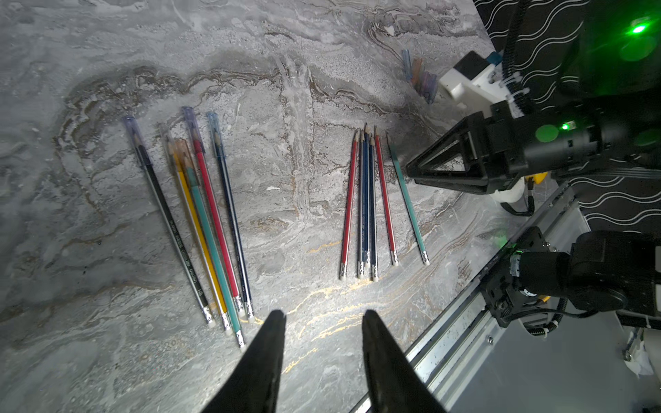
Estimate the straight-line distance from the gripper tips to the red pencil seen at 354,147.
Around 245 millimetres.
